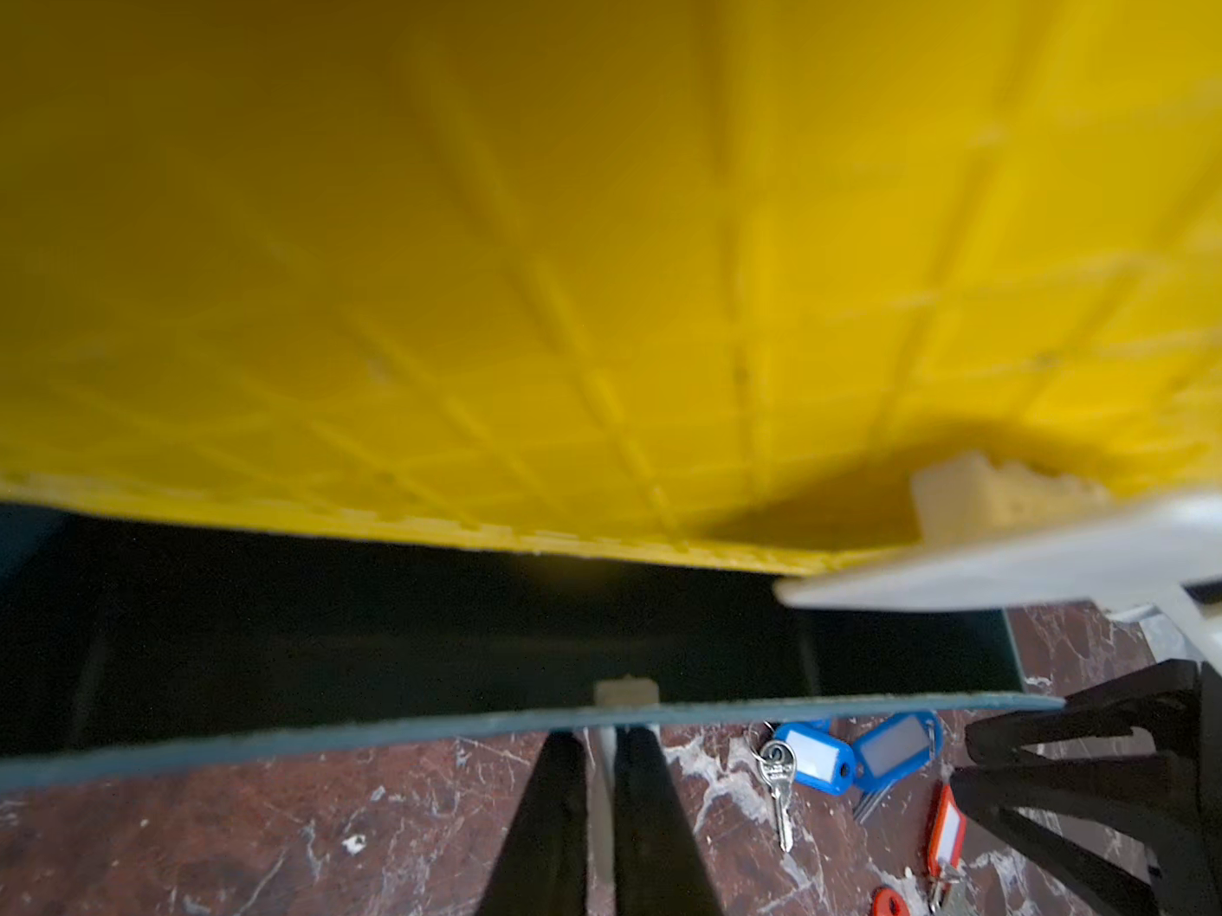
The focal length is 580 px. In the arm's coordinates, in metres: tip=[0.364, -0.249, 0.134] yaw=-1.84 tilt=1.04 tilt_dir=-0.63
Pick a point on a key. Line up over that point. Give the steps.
Key: pixel (773, 759)
Where the gripper would land: (409, 754)
Error right in the picture ~ 0.162 m
Error up in the picture ~ -0.004 m
Picture right, in the arm's axes = (cos(yaw), sin(yaw)) = (cos(-1.84), sin(-1.84)) = (-0.266, -0.964)
Picture up, in the arm's axes = (-sin(yaw), cos(yaw)) = (0.964, -0.266)
Move = error right * picture right + error up * picture up = 0.162 * (-0.266, -0.964) + (-0.004) * (0.964, -0.266) = (-0.047, -0.155) m
Target = tip + move = (0.364, -0.249) + (-0.047, -0.155) = (0.317, -0.404) m
Length of the move = sqrt((-0.047)**2 + (-0.155)**2) = 0.162 m
Lined up before moving (within 0.02 m)? 0.162 >= 0.02, so no
